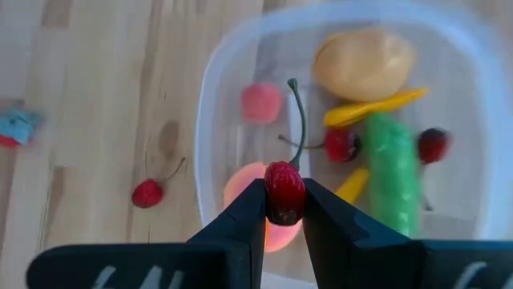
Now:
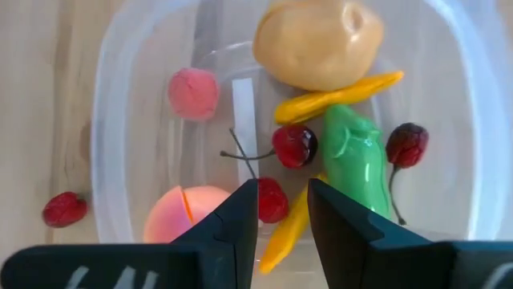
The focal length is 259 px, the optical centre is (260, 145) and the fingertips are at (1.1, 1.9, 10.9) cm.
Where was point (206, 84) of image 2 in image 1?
[273, 97]
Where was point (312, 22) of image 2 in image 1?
[361, 49]
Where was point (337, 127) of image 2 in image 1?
[376, 129]
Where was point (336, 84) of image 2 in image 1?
[376, 96]
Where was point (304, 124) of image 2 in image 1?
[349, 127]
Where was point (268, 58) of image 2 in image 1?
[325, 76]
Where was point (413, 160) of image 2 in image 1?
[439, 157]
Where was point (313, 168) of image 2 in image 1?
[354, 163]
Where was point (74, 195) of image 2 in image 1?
[155, 181]
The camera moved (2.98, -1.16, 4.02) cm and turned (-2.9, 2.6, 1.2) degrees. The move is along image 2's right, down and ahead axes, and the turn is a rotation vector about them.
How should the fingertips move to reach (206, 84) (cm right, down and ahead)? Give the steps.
Same point in image 1: (273, 97)
Lens distortion: small
With the camera's turn undone = (273, 97) rotated by (2.9, -2.6, -1.2) degrees = (260, 83)
Shift in x = 260 - 206 = 54 px
Pixels from centre = 260 - 260 = 0 px
Depth = (focal length · move right - pixels from centre · move ahead) / shift = (259 · 2.98 - 0 · 4.02) / 54 = (771.82 - 0) / 54 = 771.82 / 54 = 14.3 cm
Right of the camera = (x - centre x) · depth / focal length = (206 - 260) · 14.3 / 259 = -3.0 cm
Down from the camera = (y - centre y) · depth / focal length = (84 - 145) · 14.3 / 259 = -3.4 cm
From the fingertips = (right, down, depth) - fingertips = (-3.0, -3.4, 14.3) - (1.1, 1.9, 10.9) = (-4.1, -5.3, 3.4) cm
Between the fingers? no
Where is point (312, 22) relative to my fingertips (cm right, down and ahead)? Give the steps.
Same point in image 1: (361, 49)
Lens distortion: small
With the camera's turn undone = (361, 49) rotated by (2.9, -2.6, -1.2) degrees = (347, 34)
Shift in x = 347 - 312 = 35 px
Pixels from centre = 347 - 260 = 87 px
Depth = (focal length · move right - pixels from centre · move ahead) / shift = (259 · 2.98 - 87 · 4.02) / 35 = (771.82 - 349.74) / 35 = 422.08 / 35 = 12.1 cm
Right of the camera = (x - centre x) · depth / focal length = (312 - 260) · 12.1 / 259 = 2.4 cm
Down from the camera = (y - centre y) · depth / focal length = (22 - 145) · 12.1 / 259 = -5.7 cm
From the fingertips = (right, down, depth) - fingertips = (2.4, -5.7, 12.1) - (1.1, 1.9, 10.9) = (1.3, -7.6, 1.2) cm
Between the fingers? no
